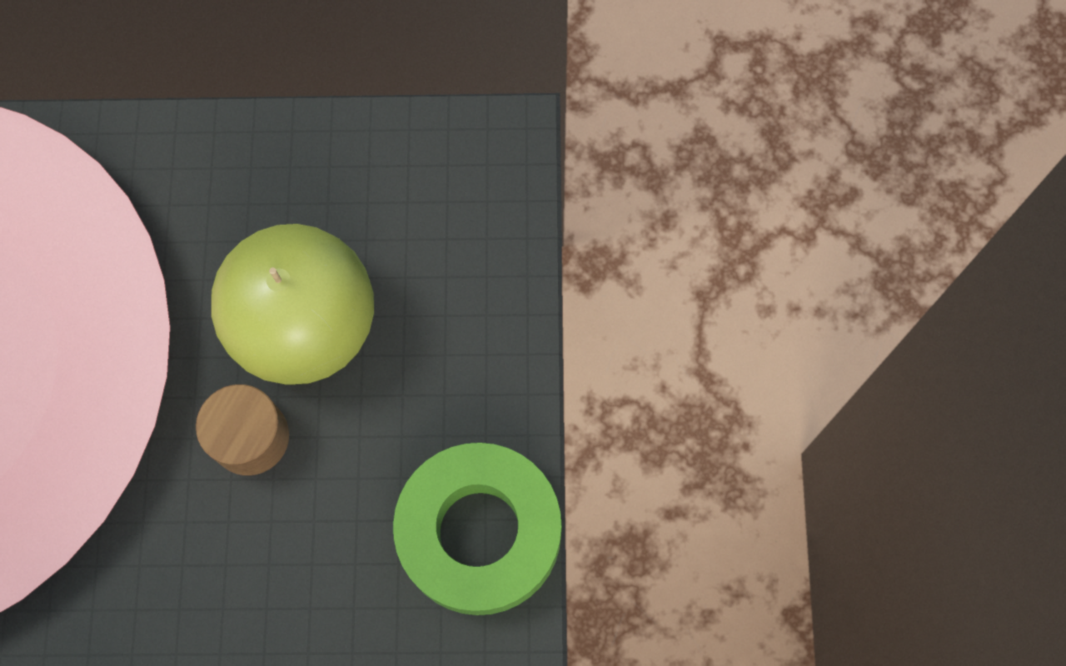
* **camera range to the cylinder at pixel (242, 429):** 51 centimeters
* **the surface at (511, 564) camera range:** 50 centimeters
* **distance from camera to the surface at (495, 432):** 53 centimeters
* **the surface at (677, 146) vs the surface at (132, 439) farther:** the surface at (677, 146)
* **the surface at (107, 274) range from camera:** 54 centimeters
